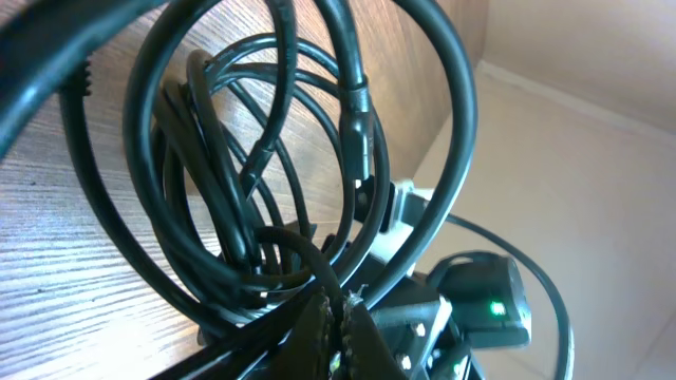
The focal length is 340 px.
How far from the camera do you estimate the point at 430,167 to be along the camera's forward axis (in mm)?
951

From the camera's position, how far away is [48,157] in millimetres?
158

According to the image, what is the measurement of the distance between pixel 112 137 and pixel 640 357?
1.07 metres

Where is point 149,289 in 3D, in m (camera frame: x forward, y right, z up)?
(0.265, -0.148, -0.077)

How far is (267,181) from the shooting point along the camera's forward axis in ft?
1.10

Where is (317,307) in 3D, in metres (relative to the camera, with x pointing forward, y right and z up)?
(0.082, -0.005, -0.028)

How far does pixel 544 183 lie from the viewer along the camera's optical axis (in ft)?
2.75

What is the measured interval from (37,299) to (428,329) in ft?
0.73

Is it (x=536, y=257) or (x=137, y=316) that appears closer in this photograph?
(x=137, y=316)

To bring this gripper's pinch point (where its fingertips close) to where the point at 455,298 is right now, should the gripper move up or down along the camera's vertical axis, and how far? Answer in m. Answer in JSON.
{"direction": "down", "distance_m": 0.051}

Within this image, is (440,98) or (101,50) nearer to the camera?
(101,50)

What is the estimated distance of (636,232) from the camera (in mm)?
772

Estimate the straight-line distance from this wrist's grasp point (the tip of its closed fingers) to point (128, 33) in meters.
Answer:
0.16

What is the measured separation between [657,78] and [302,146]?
0.71 m

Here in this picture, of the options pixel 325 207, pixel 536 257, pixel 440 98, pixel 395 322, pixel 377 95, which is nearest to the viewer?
pixel 395 322

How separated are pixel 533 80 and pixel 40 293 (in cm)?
98.7

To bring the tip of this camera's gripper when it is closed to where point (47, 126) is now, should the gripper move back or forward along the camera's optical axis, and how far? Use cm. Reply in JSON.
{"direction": "forward", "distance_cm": 5.6}

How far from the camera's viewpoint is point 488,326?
0.864ft

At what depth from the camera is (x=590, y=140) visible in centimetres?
80.7

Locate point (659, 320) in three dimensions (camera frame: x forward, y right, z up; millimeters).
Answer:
(754, 713, -287)

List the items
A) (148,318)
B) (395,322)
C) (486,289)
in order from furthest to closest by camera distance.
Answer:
(148,318) → (486,289) → (395,322)

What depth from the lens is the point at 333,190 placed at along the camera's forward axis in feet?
1.60

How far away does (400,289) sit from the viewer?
0.667 feet

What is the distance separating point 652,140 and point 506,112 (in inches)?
12.29

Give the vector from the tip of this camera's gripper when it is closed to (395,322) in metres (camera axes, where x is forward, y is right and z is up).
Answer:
(0.097, 0.033, -0.040)

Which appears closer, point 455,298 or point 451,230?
point 455,298

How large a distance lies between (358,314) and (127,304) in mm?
246
